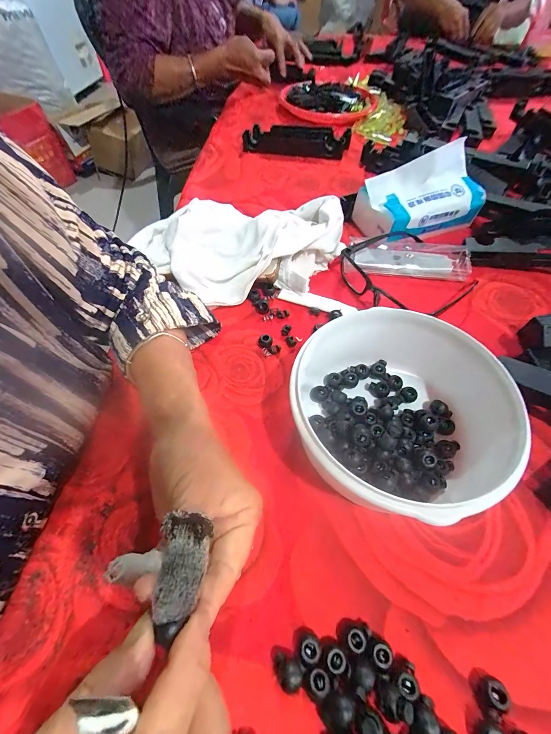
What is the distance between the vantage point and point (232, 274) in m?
0.360

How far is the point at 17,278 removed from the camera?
0.194 meters

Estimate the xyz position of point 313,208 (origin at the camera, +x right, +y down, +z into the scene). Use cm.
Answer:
(5.5, -22.9, 43.1)

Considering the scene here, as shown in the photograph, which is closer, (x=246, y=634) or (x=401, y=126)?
(x=246, y=634)

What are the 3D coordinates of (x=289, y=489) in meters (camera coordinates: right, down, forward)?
(0.012, 0.105, 0.255)

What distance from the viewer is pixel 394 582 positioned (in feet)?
0.710

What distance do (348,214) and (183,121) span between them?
2.057ft

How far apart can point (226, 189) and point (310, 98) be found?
0.453 m

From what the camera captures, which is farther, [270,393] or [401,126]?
[401,126]

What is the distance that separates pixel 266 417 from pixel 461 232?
419mm

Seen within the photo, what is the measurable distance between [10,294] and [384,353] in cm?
30.5

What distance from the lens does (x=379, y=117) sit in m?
0.713

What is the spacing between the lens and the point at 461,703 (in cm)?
18.0

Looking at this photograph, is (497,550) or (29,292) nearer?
(29,292)

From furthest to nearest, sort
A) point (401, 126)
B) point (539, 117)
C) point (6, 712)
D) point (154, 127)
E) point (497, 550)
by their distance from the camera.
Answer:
point (154, 127)
point (401, 126)
point (539, 117)
point (497, 550)
point (6, 712)

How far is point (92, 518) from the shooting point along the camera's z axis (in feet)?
0.763

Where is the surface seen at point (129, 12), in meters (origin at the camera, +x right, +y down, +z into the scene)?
(-0.298, -0.724, 0.611)

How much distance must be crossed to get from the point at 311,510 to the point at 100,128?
6.845 feet

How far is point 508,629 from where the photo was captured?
0.659ft

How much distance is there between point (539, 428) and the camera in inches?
11.12

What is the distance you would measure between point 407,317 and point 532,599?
22.4 centimetres

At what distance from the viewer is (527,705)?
18.1 centimetres

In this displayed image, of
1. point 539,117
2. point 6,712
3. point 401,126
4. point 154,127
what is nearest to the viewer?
point 6,712
